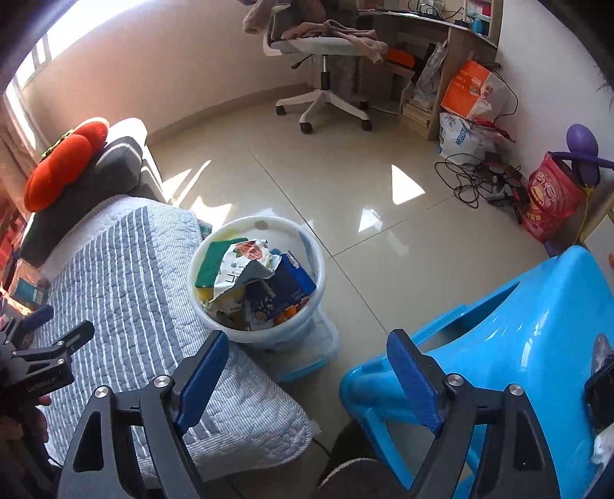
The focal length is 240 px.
<question>I need to know if the spot at column 439, row 409 is closer than 3cm to the camera.</question>
<answer>No</answer>
<question>Can you tell if the spot at column 287, row 111 is closer to the camera than the spot at column 375, row 443?</question>
<answer>No</answer>
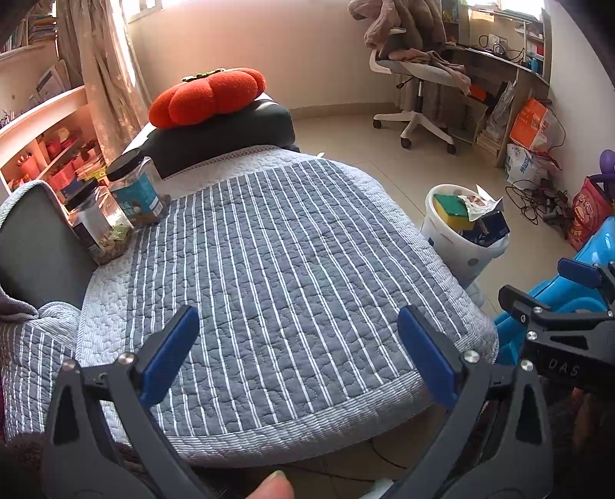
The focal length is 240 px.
<question>I need to know if the spot at column 415, row 380 is closer than 10cm to the camera.</question>
<answer>No</answer>
<question>Can you tell if the spot at column 452, row 169 is closer to the camera than the spot at column 479, row 296?</question>
<answer>No</answer>
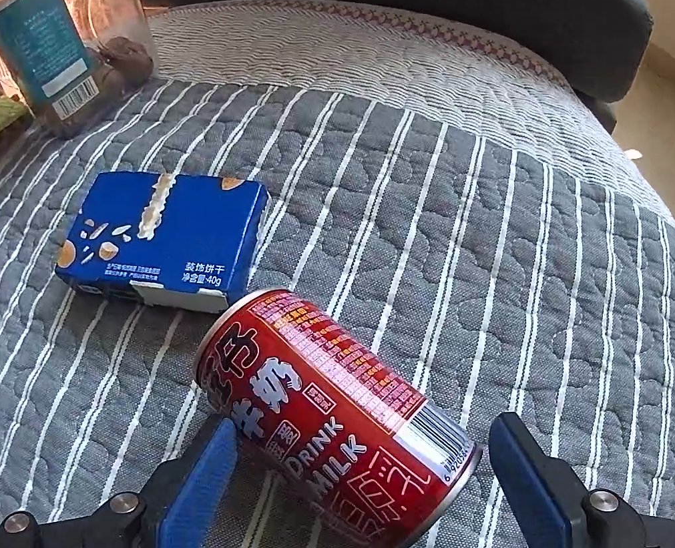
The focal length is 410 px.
<question>I need to know if the spot at column 318, row 70 is closer than 30cm to the camera.</question>
<answer>Yes</answer>
<question>Can you tell if the spot at column 45, row 462 is closer to the camera than the spot at column 382, row 150?</question>
<answer>Yes</answer>
